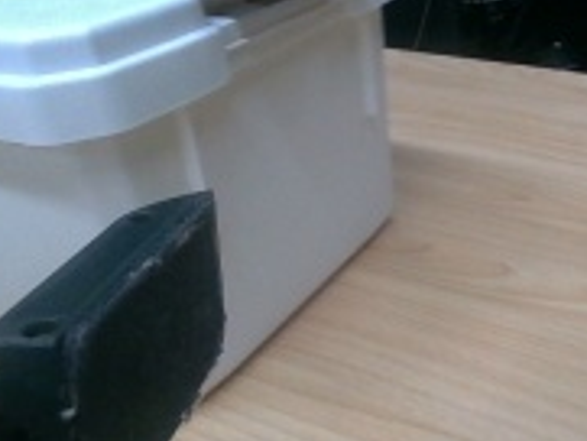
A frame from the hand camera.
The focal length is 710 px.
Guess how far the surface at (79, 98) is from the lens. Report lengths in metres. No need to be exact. About 0.19 metres.
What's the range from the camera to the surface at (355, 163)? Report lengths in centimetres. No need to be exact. About 31 centimetres.
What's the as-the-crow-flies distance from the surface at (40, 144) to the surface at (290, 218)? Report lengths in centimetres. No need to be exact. About 11 centimetres.
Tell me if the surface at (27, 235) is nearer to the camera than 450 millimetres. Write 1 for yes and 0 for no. 1
